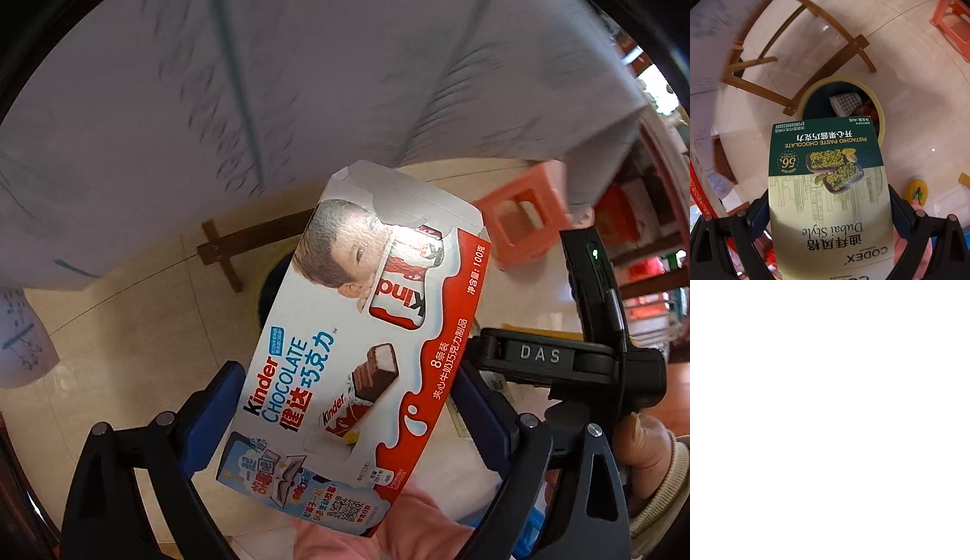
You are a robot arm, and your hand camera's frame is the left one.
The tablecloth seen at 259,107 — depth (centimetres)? 7.4 centimetres
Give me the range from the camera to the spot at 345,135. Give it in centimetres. 10.8 centimetres
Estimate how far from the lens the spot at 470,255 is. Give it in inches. 3.9 inches
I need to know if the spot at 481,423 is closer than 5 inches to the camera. yes
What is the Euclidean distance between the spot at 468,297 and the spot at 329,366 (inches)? 2.4 inches
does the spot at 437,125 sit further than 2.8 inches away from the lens yes
